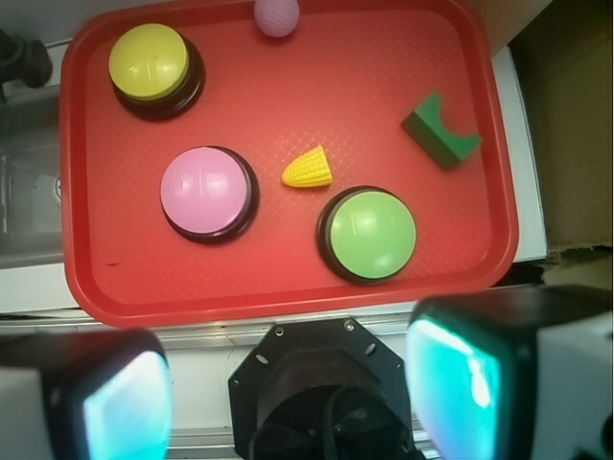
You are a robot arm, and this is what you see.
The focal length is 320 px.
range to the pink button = 264 millimetres
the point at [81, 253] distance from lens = 278 millimetres
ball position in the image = [275, 16]
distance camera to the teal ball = not in the image
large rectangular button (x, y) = can't see any large rectangular button
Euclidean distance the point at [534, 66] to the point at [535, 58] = 7 millimetres
